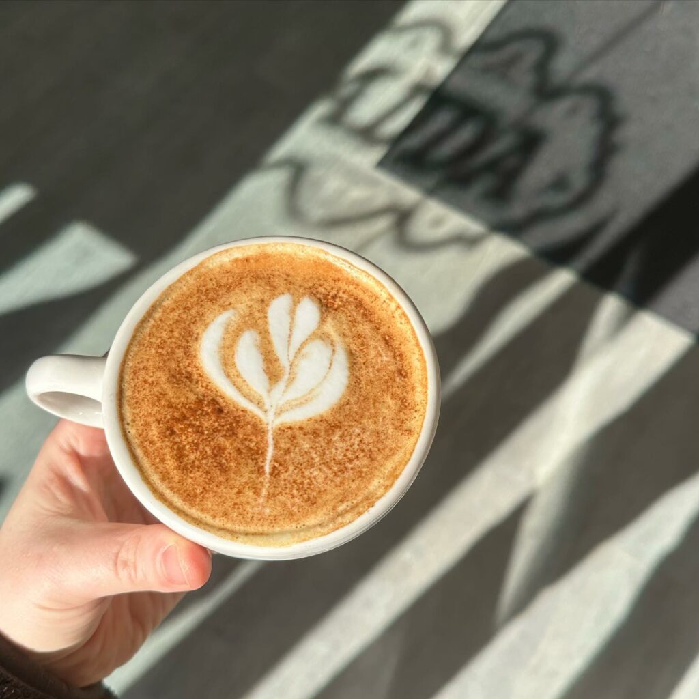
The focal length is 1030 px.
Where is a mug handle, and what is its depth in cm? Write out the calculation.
Position in the image: (68, 386)
Edge pixels: (29, 369), (101, 401)
Size in the image = √((101 - 29)² + (401 - 369)²) = 79 px
Physical size ≈ 2.4 cm
Distance = focal length × physical size / size in the image = 1030 × 2.4 / 79 = 31.3 cm
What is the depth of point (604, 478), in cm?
45.3
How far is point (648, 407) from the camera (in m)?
0.463
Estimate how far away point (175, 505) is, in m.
0.303
